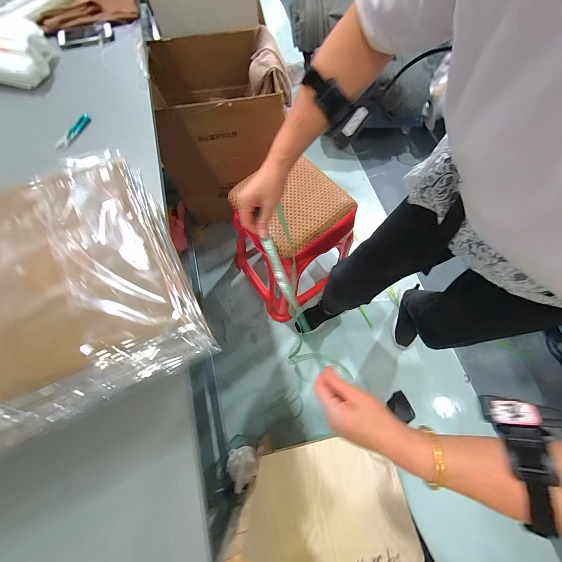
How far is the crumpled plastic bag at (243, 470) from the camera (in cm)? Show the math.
Edge pixels: (240, 446), (240, 493)
Physical span parallel to the image plane ~ 14.3 cm
Span in pixels = 493 - 446 = 47 px
Focal length ~ 250 px
Distance from the camera = focal length * physical span / span in pixels = 250 * 14.3 / 47 = 76.1 cm
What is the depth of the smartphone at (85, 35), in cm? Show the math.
Edge pixels: (57, 40), (114, 31)
Physical span parallel to the image plane ~ 15.0 cm
Span in pixels = sqrt((114 - 57)**2 + (40 - 31)**2) = 58 px
Distance from the camera = focal length * physical span / span in pixels = 250 * 15.0 / 58 = 64.7 cm
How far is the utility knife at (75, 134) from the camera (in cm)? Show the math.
Edge pixels: (89, 115), (58, 150)
Physical span parallel to the image plane ~ 10.1 cm
Span in pixels = sqrt((89 - 58)**2 + (150 - 115)**2) = 47 px
Distance from the camera = focal length * physical span / span in pixels = 250 * 10.1 / 47 = 53.7 cm
